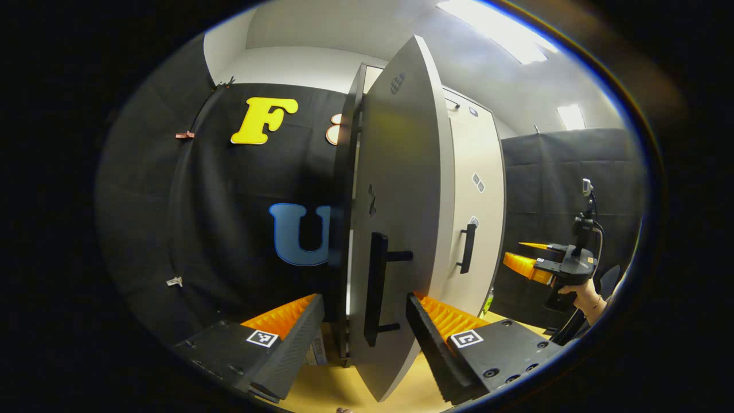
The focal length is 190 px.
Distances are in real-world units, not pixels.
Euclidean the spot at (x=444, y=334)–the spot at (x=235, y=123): 102 centimeters
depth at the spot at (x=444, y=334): 7 centimeters
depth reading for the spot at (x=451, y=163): 14 centimeters
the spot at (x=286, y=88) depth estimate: 72 centimeters
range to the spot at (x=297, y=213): 80 centimeters
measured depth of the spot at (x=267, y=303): 70 centimeters
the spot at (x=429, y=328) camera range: 8 centimeters
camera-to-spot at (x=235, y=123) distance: 62 centimeters
